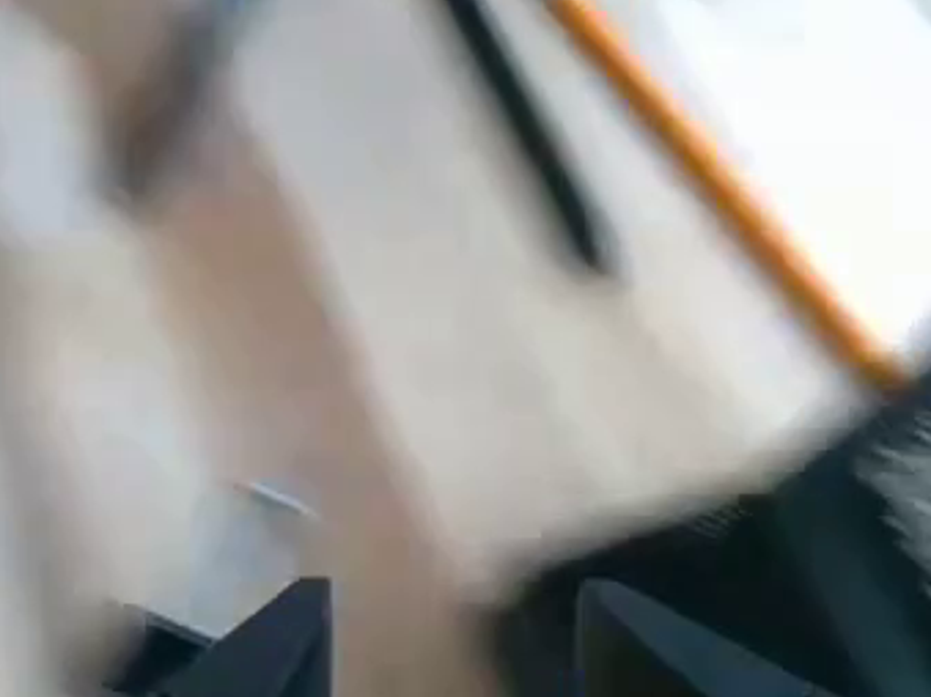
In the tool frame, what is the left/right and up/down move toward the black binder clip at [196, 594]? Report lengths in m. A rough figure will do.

left by 0.05 and down by 0.04

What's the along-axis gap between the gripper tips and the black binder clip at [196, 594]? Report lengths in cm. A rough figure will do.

7

